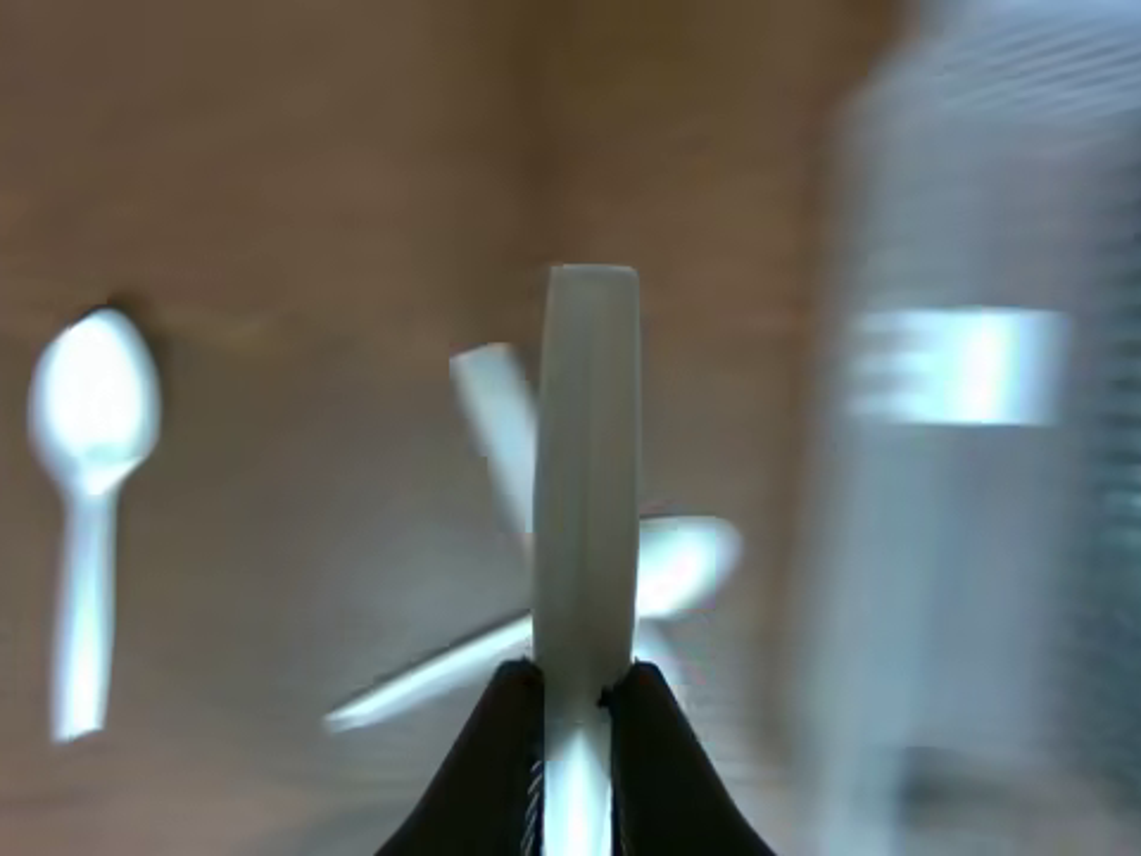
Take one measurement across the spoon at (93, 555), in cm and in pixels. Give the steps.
Actual size ≈ 16.9 cm
Endpoints: (93, 312), (93, 731)
Apparent size = 731 - 312 = 419 px
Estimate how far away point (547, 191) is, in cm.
29.7
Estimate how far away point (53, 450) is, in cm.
29.5
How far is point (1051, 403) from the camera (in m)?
0.315
